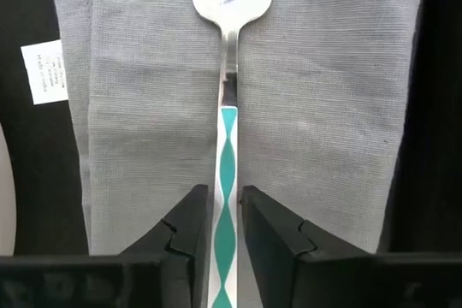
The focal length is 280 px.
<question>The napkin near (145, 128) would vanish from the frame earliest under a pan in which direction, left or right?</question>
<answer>right</answer>
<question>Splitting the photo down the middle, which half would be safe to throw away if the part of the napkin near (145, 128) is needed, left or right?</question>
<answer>right</answer>
